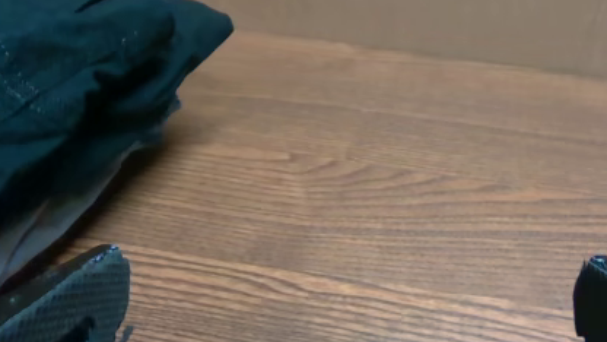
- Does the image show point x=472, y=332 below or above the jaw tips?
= below
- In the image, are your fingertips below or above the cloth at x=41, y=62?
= below
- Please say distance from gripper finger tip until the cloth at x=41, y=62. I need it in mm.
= 197
